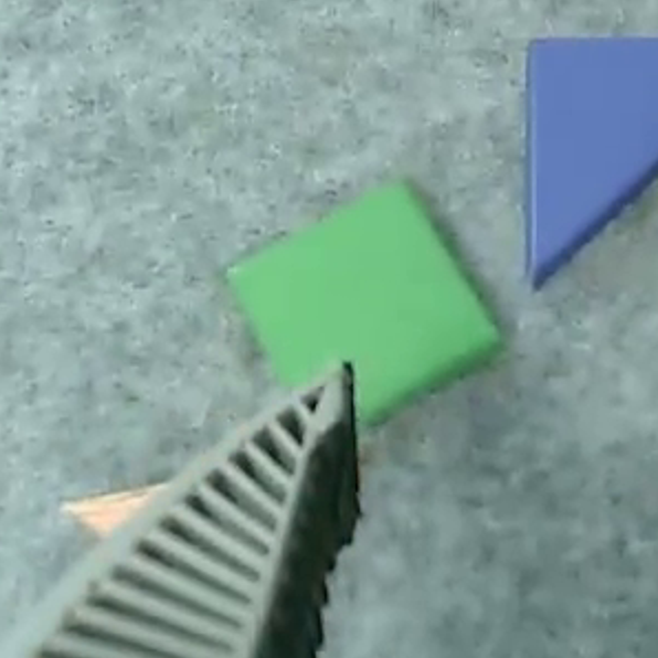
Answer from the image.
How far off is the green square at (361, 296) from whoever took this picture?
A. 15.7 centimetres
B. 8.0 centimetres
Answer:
A.
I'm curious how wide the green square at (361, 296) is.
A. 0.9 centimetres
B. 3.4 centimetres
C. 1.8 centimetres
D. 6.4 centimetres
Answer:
B.
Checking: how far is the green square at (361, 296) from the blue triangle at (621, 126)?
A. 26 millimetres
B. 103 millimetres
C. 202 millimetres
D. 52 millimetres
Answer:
D.
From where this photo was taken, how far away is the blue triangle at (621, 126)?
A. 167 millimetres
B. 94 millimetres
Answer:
A.
